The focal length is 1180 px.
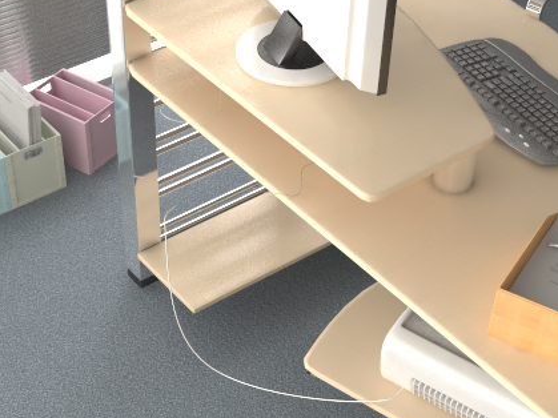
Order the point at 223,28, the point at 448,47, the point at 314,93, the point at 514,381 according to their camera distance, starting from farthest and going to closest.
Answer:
1. the point at 448,47
2. the point at 223,28
3. the point at 314,93
4. the point at 514,381

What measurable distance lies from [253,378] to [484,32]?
1030 millimetres

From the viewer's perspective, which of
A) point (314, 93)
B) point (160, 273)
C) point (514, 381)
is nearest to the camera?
point (514, 381)

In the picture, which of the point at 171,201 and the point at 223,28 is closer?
the point at 223,28

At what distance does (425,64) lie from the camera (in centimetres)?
250

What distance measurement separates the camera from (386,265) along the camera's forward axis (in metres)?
2.25

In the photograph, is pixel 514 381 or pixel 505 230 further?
pixel 505 230

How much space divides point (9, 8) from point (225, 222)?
39.4 inches

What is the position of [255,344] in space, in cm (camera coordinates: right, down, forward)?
(-6, 35, 308)

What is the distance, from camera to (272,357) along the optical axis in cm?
305

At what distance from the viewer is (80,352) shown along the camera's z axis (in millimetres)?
3039

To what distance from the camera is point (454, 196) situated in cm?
241

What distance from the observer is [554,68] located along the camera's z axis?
9.14ft

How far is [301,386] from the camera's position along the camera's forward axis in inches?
117

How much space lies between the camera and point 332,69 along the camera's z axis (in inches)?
96.5

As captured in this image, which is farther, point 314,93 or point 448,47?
point 448,47

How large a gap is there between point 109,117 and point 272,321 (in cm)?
87

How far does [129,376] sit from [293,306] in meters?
0.50

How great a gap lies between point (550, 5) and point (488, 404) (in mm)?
2384

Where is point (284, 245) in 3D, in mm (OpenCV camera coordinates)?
(14, 99, 3174)

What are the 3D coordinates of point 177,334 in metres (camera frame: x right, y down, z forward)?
(-0.27, 0.33, 3.10)

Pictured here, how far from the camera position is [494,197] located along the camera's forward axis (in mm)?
2415

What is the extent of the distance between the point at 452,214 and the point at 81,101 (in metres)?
1.63
